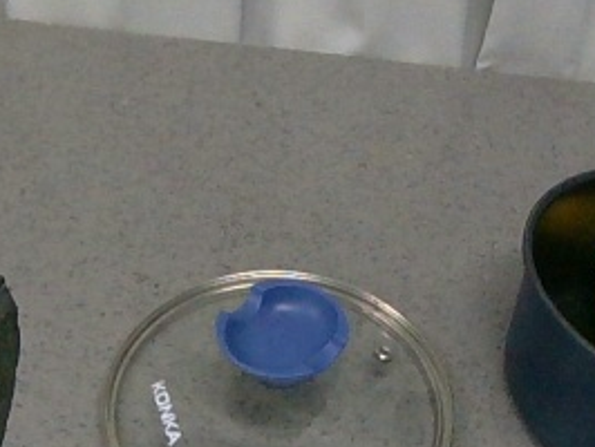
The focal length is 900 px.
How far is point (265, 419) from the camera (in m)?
0.430
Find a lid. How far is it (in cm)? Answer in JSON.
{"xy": [280, 403], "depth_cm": 44.0}
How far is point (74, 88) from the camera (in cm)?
68.0
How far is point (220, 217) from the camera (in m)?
0.559
